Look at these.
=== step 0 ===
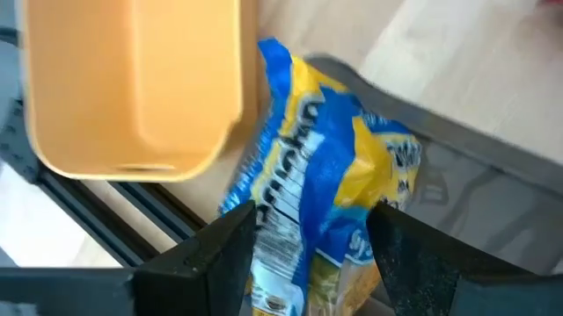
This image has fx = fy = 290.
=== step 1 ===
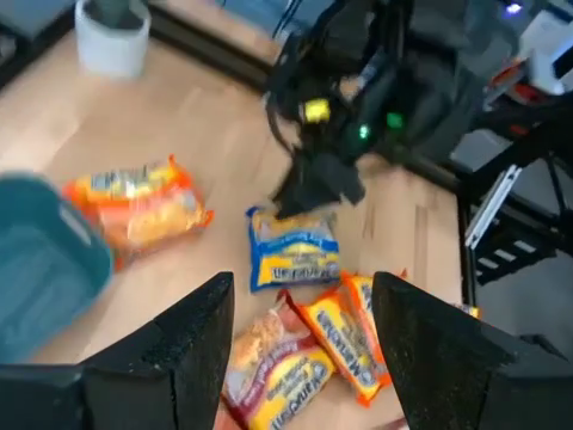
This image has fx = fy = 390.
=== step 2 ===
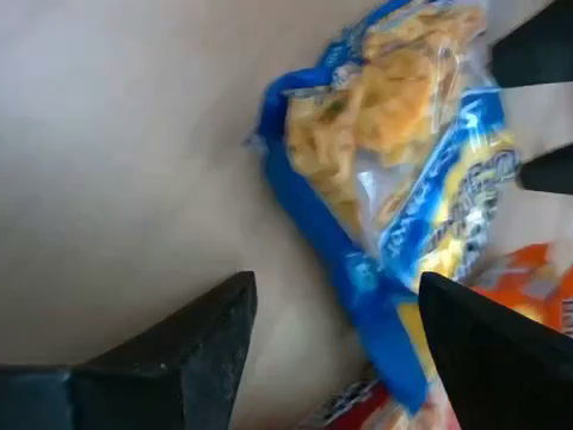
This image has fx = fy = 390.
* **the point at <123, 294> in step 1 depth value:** 16.1 in.
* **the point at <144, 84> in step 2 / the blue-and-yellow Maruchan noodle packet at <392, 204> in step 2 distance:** 2.7 in.
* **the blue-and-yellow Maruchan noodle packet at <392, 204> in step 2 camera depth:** 4.2 in.
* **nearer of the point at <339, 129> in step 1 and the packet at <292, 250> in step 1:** The point at <339, 129> in step 1.
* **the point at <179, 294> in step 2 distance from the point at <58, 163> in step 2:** 1.5 in.
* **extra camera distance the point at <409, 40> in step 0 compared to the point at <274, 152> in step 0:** 3.2 in.
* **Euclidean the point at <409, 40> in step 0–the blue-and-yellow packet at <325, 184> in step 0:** 5.8 in.
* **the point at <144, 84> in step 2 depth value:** 3.3 in.
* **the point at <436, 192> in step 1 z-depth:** 29.1 in.
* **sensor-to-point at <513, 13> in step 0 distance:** 6.9 in.
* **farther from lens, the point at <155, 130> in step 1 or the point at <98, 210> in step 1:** The point at <155, 130> in step 1.
